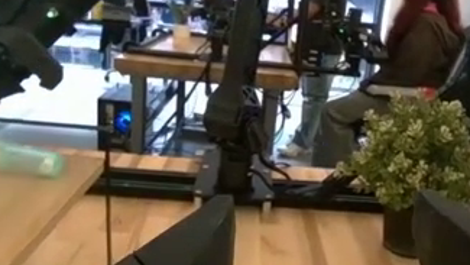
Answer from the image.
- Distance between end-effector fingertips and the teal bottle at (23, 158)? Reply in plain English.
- The teal bottle at (23, 158) is located 41.3 cm from the end effector's fingertips.
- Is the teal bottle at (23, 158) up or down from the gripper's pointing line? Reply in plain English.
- In the gripper frame, pointing straight at the teal bottle at (23, 158) requires the gripper to move down.
